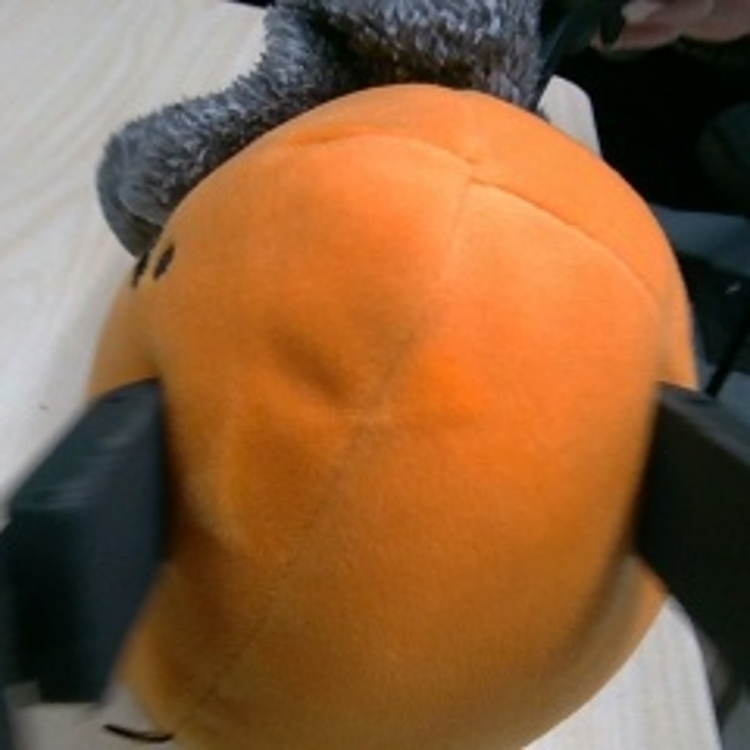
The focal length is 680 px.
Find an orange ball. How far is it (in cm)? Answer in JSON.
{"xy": [410, 360], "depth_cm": 7.5}
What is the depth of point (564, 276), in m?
0.081
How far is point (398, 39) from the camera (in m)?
0.117
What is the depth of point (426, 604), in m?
0.076
